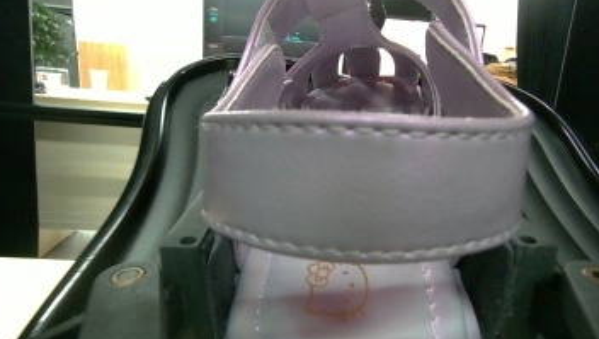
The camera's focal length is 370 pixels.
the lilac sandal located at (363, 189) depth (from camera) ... 5.3 centimeters.
